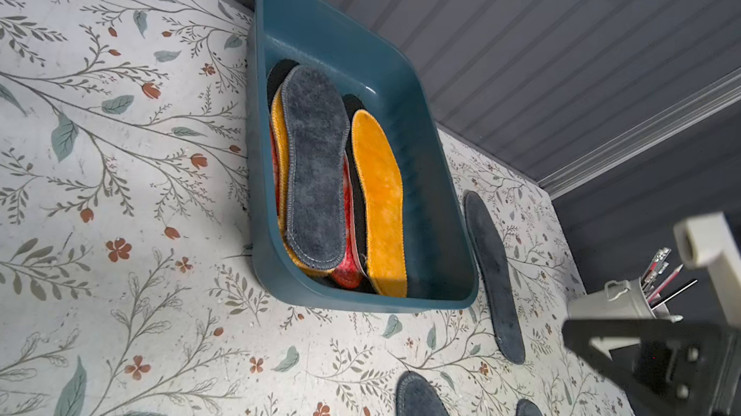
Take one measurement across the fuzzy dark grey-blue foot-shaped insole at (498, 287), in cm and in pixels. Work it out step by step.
True size ≈ 25.4 cm
Edges: (474, 192), (518, 363)
Size in the image = sqrt((518 - 474)^2 + (363 - 192)^2) = 177 px
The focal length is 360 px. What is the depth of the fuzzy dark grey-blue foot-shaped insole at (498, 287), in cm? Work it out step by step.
Depth = focal length * true size / size in the image = 360 * 25.4 / 177 = 51.7 cm
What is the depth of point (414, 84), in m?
0.49
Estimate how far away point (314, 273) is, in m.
0.31
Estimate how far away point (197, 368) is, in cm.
25.3
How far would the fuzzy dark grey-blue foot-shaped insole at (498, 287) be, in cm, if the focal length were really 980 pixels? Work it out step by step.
Depth = focal length * true size / size in the image = 980 * 25.4 / 177 = 140.6 cm
